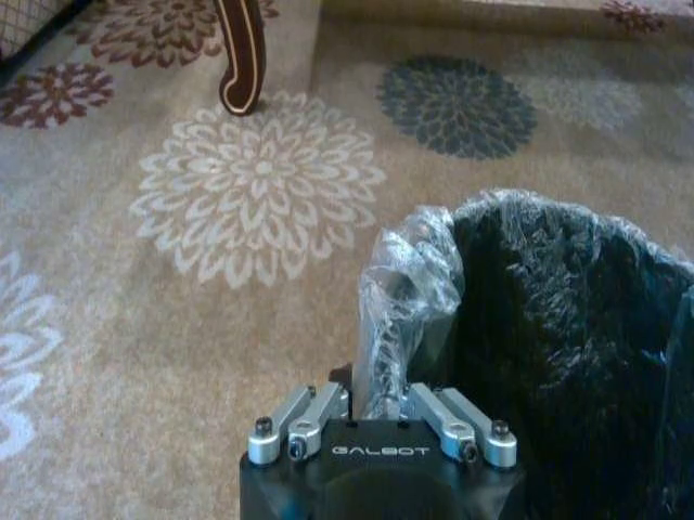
**Work out how far the surface at (97, 442) is from the camera's viewpoint.**
About 398 mm.

**How far off is the surface at (598, 63) from the surface at (640, 411)?**
About 1063 mm.

**Report the depth value at the surface at (350, 217).**
About 621 mm.

**Could you estimate how far the surface at (489, 268) is from the camera?**
About 236 mm.

